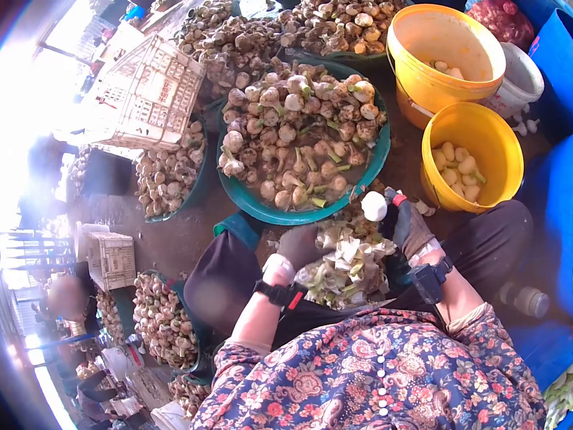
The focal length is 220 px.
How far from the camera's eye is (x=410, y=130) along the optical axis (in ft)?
2.02

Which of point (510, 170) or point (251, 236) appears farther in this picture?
point (251, 236)

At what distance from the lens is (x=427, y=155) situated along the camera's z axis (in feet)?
1.29

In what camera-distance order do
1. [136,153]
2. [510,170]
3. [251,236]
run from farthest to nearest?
[136,153] > [251,236] > [510,170]

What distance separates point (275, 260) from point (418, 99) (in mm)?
534

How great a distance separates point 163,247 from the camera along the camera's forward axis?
114.8 centimetres

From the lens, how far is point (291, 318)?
1.643ft

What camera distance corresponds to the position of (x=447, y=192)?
1.211 ft

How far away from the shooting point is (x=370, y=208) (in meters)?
0.38

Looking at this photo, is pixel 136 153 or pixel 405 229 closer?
pixel 405 229

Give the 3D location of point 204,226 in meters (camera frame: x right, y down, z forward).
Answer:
(-0.389, 0.049, 0.989)

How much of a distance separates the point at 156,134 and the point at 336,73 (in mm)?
592

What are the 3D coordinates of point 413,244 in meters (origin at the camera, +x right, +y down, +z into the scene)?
(0.210, 0.050, 0.322)

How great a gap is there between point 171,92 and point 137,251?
1191mm

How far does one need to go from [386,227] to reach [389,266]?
0.914ft

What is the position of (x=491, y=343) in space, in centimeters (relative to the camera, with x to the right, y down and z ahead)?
(26.1, 17.2, 15.5)

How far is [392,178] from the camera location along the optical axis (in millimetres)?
645

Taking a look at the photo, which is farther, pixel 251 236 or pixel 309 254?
pixel 251 236

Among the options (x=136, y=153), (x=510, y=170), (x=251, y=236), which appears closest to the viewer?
(x=510, y=170)

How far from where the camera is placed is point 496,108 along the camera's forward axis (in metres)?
0.43

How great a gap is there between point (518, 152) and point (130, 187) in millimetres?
2008

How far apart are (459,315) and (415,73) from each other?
48.9 cm

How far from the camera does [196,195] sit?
0.99 m
